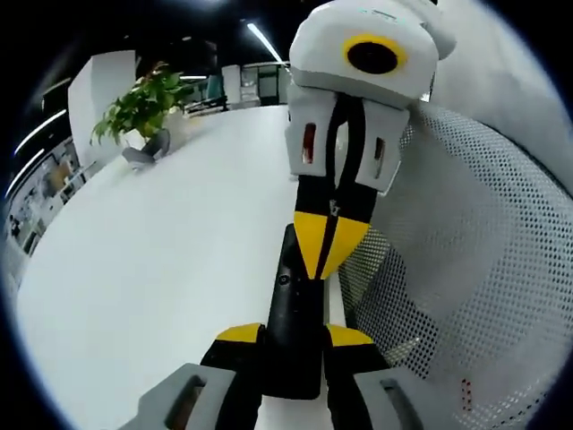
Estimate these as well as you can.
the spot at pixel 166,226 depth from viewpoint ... 206 mm
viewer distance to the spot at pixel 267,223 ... 208 mm
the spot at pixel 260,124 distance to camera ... 626 mm
